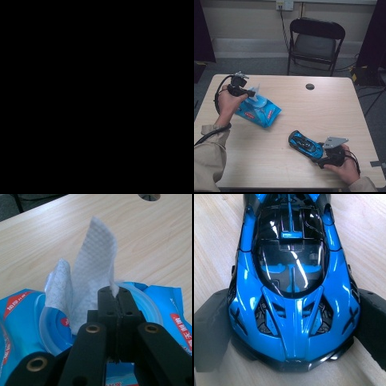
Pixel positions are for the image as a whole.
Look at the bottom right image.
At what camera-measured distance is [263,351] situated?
0.262 ft

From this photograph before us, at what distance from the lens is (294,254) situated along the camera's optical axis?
0.094m

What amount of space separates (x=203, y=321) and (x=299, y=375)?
60 mm

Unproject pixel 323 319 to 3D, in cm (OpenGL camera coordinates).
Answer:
(1.6, -1.4, -8.6)

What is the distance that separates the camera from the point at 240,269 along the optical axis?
0.085 meters

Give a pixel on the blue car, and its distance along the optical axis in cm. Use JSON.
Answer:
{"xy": [292, 278], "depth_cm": 9.0}

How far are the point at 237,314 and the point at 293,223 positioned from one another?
5.2 centimetres

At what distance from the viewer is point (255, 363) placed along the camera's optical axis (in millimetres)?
93

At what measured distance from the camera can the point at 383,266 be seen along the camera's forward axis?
0.132 metres

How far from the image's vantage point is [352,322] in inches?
3.11

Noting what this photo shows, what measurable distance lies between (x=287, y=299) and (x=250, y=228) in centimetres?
4.5

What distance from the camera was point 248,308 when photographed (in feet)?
0.254

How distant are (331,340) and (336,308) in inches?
0.61

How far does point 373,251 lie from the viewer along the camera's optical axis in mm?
139

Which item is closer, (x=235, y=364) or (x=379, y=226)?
(x=235, y=364)

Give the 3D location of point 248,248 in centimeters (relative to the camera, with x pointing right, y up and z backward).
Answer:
(-2.2, 2.2, -9.1)

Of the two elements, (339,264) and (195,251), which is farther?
(195,251)
